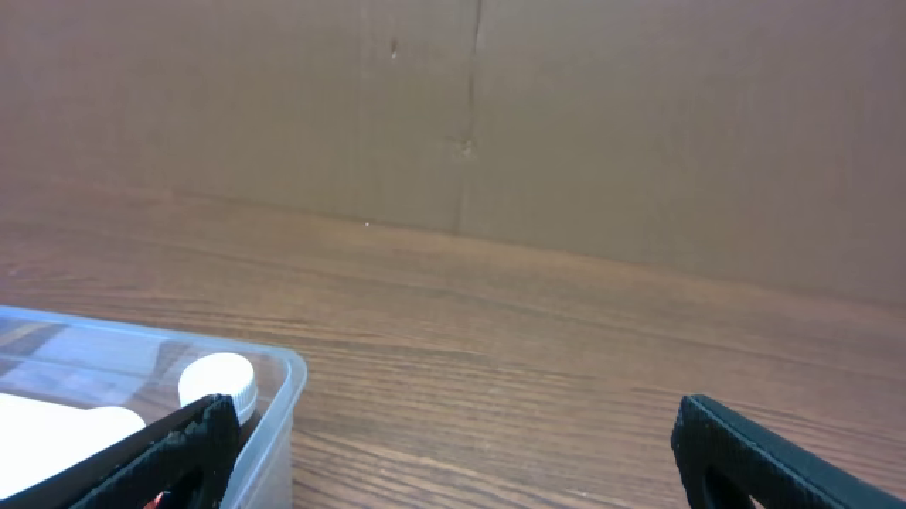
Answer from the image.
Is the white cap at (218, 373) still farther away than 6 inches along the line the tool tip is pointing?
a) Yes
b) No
b)

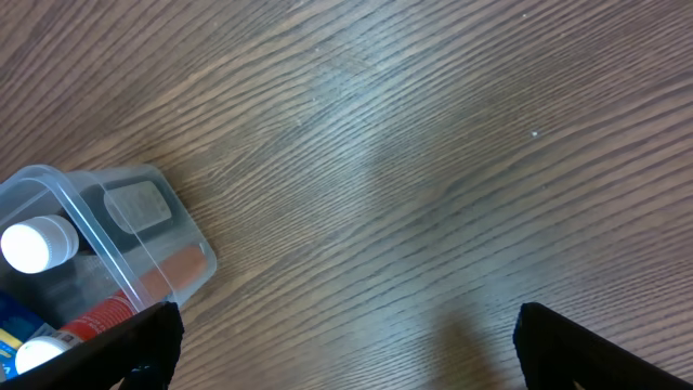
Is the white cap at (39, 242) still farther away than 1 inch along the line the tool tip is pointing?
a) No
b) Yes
b)

